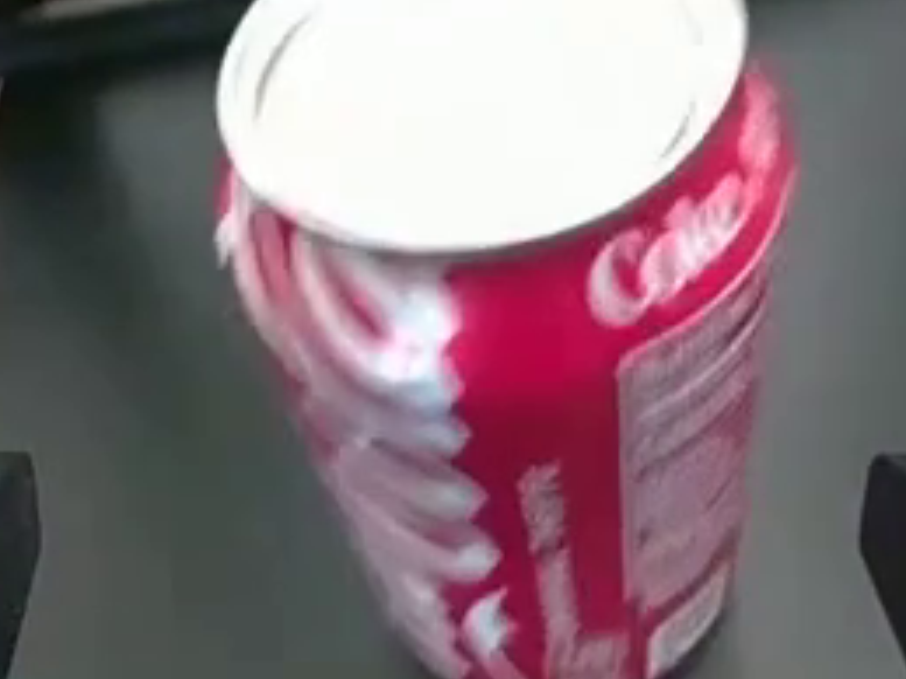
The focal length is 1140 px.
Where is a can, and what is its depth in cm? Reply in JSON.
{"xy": [505, 285], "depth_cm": 10.7}
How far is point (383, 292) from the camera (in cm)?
11.0
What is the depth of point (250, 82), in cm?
12.2
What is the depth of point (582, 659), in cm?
17.1
